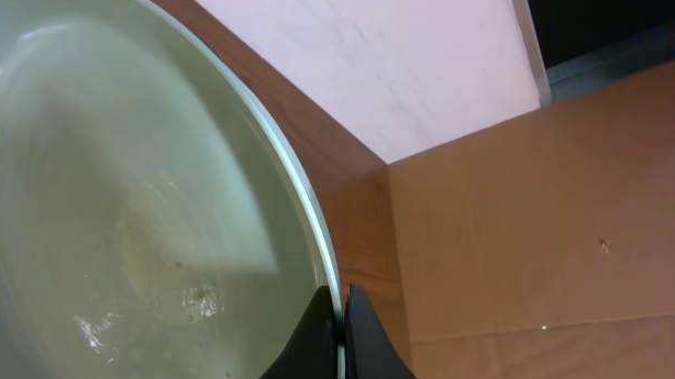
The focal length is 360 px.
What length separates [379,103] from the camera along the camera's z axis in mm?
690

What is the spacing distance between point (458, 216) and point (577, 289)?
0.766ft

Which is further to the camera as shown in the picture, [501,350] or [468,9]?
[501,350]

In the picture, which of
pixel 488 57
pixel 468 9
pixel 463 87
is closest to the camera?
pixel 468 9

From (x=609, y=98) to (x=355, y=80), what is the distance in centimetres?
46.5

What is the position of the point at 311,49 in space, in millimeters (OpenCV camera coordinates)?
(-42, -226, 572)

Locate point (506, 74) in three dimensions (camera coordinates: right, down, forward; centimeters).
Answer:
(30.4, -20.8, 63.8)

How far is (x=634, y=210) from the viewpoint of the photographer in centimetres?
56.6

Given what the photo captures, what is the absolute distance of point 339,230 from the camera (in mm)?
609

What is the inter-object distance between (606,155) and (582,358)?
0.34m

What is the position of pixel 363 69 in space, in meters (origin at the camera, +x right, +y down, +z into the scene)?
(0.044, -0.207, 0.613)

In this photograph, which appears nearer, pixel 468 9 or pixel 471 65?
pixel 468 9

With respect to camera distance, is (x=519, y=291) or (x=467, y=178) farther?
(x=467, y=178)

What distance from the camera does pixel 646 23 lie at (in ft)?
2.14

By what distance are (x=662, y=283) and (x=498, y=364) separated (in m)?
0.27

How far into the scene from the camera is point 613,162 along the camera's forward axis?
60.6 cm

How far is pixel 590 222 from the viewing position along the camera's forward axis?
0.59 metres

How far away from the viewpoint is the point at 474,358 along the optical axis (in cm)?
62.4

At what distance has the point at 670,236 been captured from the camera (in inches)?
20.92

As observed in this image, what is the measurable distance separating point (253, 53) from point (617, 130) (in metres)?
0.64

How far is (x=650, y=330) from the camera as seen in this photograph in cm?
51.1

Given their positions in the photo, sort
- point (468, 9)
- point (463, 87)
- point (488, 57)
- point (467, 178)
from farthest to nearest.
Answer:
point (467, 178), point (463, 87), point (488, 57), point (468, 9)

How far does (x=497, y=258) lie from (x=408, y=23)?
44.0 centimetres
